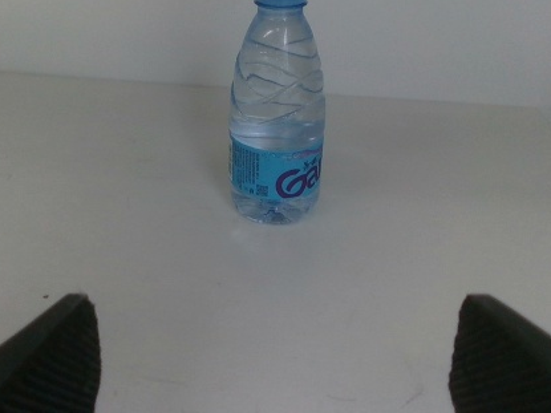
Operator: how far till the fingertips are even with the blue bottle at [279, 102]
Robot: 270 millimetres
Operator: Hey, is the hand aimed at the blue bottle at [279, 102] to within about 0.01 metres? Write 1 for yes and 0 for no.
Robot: 0
